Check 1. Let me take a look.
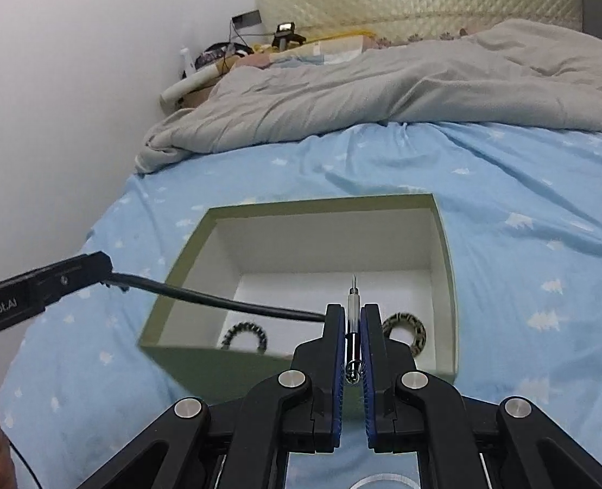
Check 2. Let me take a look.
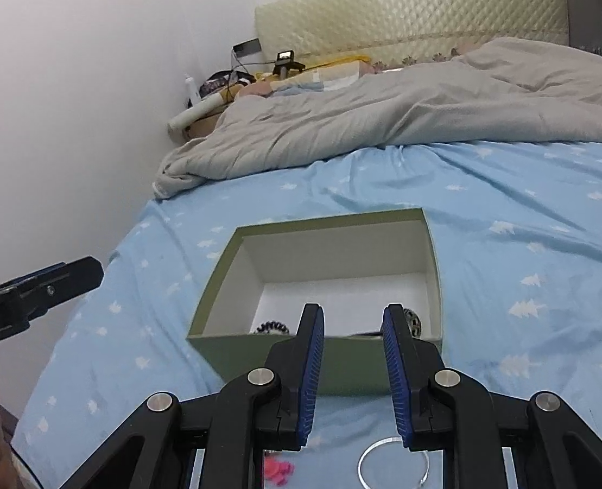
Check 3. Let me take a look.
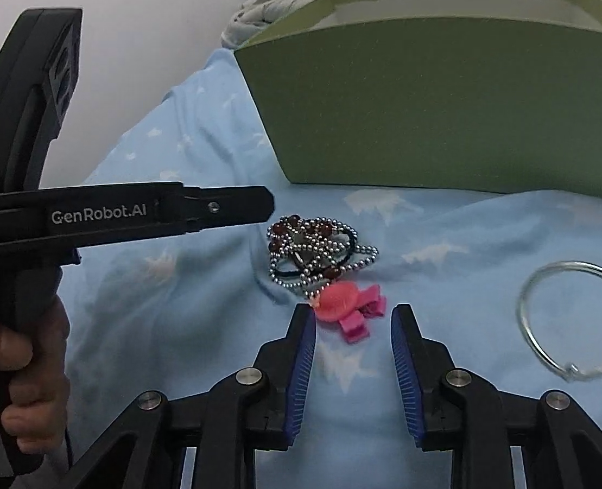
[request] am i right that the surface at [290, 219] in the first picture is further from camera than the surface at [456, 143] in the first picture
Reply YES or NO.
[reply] NO
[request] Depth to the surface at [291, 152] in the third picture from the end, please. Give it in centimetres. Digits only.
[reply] 65.5
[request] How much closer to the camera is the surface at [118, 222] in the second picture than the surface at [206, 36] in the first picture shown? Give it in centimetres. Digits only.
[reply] 38.7
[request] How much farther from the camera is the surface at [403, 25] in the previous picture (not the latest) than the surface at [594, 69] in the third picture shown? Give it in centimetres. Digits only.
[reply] 127.2
